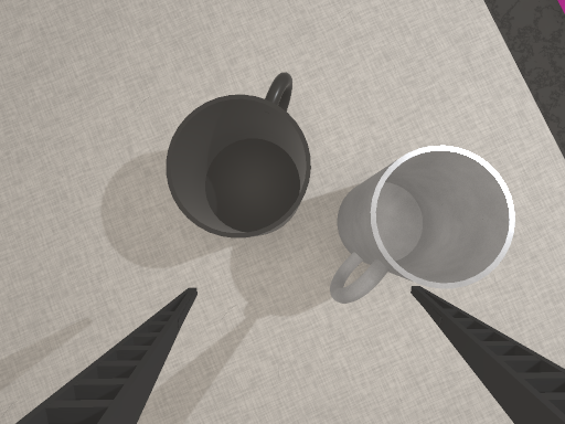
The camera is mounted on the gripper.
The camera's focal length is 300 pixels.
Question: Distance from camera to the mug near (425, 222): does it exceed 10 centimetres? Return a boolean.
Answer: true

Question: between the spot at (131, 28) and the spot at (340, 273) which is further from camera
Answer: the spot at (131, 28)

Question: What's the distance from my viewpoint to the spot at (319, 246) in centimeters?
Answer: roughly 26.8 centimetres

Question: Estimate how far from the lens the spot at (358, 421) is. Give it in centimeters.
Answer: roughly 25.8 centimetres

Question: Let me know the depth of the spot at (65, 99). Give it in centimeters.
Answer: roughly 28.0 centimetres

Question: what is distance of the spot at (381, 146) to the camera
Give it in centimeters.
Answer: roughly 27.4 centimetres

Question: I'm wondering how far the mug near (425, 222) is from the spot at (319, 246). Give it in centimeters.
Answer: roughly 9.4 centimetres

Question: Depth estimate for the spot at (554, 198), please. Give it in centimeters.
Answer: roughly 26.9 centimetres

